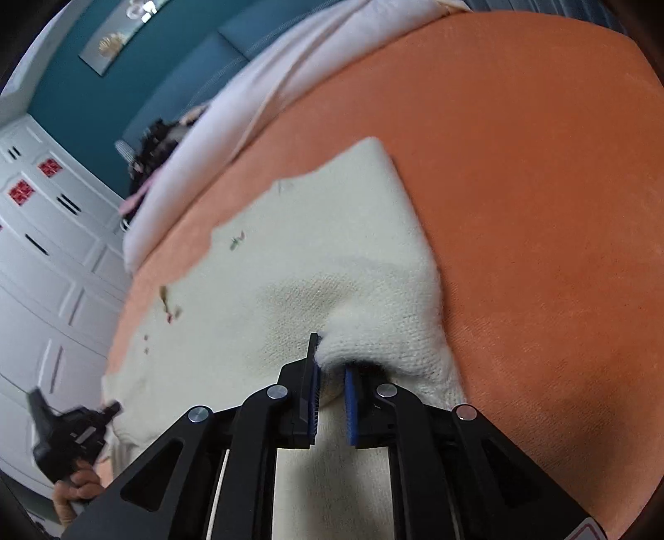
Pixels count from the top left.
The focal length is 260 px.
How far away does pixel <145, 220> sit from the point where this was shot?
It's 64.6 centimetres away.
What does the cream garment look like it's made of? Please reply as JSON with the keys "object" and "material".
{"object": "cream garment", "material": "soft knitted fabric"}
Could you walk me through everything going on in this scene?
A black gripper is pinching the edge of a cream knitted garment with small embroidered details, laid out on an orange bed cover. At the left, a hand holds another black gripper device near the garment. Behind the bed are a blue padded headboard, a teal wall and white cupboards with small red decorative panels.
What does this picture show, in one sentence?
A black gripper grasps a cream knitted garment spread out on an orange-covered bed in a bedroom.
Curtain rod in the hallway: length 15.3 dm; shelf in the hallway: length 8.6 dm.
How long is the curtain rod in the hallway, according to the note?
15.3 dm
